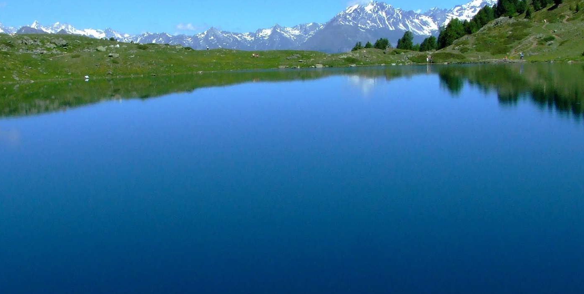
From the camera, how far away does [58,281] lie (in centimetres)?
1467

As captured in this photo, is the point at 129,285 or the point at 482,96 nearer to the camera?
the point at 129,285

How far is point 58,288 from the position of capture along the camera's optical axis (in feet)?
46.6

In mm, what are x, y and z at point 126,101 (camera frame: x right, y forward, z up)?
(-22167, 67284, 6140)

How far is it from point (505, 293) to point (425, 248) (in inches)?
125

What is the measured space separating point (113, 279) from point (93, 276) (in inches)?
28.9

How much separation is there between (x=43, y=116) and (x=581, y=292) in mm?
52388

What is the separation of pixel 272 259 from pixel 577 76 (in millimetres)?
75173

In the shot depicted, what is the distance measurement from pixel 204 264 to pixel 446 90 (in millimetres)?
60446

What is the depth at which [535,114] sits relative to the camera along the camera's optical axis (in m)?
44.1

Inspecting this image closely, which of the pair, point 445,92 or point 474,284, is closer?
point 474,284

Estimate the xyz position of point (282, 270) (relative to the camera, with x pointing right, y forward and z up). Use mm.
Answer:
(-283, 14862, -3535)

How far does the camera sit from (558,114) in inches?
1680

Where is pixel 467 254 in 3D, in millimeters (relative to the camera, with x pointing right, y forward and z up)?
(5206, 15618, -3188)

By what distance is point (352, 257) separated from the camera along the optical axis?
15.6 m

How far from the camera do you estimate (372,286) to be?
13.7 metres

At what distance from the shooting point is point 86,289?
1408cm

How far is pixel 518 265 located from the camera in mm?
14810

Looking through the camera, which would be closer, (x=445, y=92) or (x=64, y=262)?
(x=64, y=262)

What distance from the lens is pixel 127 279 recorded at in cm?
1456

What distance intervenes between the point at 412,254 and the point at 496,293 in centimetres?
291
